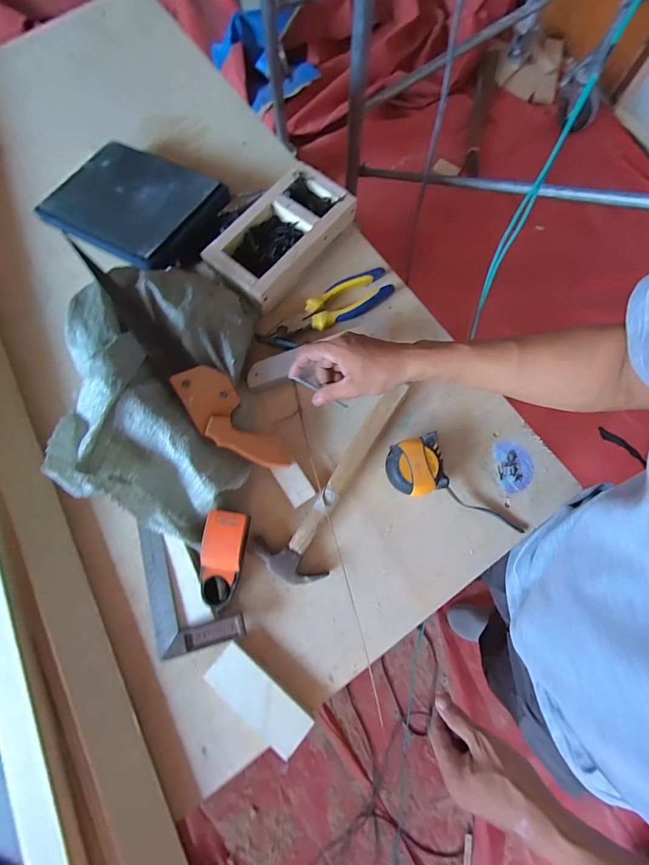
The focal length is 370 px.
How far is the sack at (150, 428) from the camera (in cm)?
46.0
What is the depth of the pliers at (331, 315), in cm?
54.6
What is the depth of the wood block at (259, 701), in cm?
43.7
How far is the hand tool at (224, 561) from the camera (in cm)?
45.7
